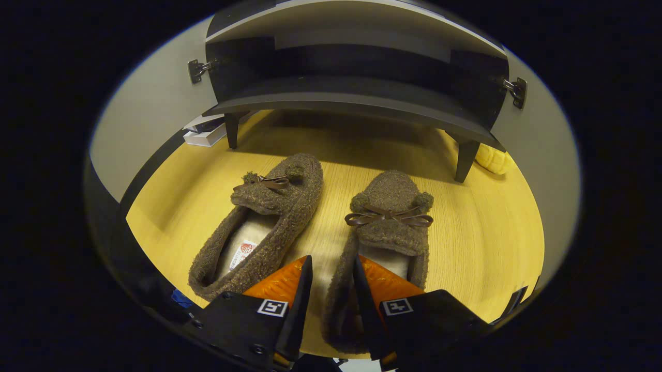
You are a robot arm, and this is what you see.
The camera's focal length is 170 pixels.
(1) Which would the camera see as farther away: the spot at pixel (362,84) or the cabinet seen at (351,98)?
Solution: the spot at pixel (362,84)
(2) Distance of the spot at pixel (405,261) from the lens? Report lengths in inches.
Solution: 5.6 in
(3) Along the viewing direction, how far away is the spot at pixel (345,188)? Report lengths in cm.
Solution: 23.9 cm
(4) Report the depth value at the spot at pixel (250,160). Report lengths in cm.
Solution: 28.4 cm
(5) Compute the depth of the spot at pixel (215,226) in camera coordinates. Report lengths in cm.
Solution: 19.5 cm
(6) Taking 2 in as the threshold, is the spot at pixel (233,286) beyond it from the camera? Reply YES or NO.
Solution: YES
